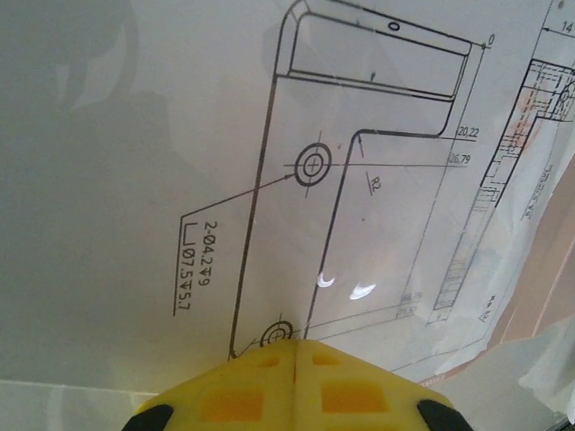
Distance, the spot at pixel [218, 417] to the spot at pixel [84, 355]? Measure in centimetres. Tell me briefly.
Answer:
Estimated: 2.4 cm.
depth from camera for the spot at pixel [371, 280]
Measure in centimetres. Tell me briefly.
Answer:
Roughly 9.2 cm.
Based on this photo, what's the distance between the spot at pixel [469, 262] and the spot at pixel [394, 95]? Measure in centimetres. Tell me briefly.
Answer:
Approximately 6.2 cm.
